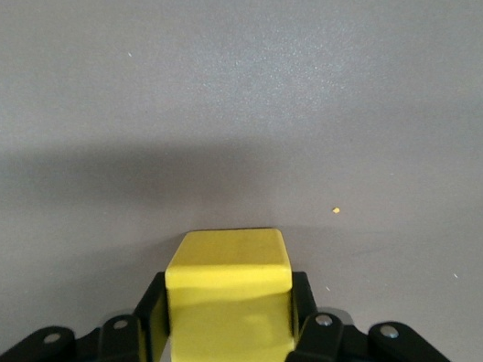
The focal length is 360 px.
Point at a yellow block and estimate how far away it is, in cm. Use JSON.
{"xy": [227, 277], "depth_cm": 13.1}
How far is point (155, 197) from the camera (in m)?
0.175
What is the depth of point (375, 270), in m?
0.190
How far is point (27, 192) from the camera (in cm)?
16.8
